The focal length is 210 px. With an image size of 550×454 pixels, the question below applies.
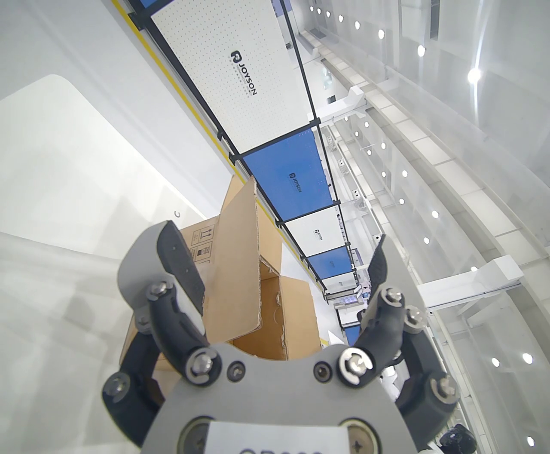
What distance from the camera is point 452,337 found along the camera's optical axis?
558.9cm

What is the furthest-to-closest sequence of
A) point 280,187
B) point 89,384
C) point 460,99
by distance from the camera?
1. point 460,99
2. point 280,187
3. point 89,384

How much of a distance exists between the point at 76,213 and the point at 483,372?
8603 mm

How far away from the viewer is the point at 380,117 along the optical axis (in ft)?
21.834

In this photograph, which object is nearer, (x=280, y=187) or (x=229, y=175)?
(x=229, y=175)

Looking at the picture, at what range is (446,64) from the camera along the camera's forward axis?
4.278 metres

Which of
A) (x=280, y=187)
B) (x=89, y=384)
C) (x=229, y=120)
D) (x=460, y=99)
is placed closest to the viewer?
(x=89, y=384)

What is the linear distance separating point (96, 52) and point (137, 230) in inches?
61.03

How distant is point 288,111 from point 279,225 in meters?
1.979

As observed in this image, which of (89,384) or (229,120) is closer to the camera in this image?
(89,384)

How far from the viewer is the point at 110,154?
15.33 inches

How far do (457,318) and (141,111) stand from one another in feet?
27.406

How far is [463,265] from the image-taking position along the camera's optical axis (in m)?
5.223

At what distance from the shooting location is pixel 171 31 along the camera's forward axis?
167.9 centimetres

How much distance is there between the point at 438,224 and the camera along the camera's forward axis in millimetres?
5662

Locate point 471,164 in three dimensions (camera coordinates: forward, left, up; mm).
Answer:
(4758, -4716, 1553)

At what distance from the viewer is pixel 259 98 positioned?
2188 millimetres

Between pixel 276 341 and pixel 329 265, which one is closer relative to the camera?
pixel 276 341

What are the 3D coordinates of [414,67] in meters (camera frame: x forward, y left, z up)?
(5.152, -3.629, 4.303)

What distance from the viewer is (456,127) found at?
477.4 centimetres

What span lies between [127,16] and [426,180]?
22.581 feet

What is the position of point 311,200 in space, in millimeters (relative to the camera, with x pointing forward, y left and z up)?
(3448, -550, 460)

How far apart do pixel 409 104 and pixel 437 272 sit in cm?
514.3
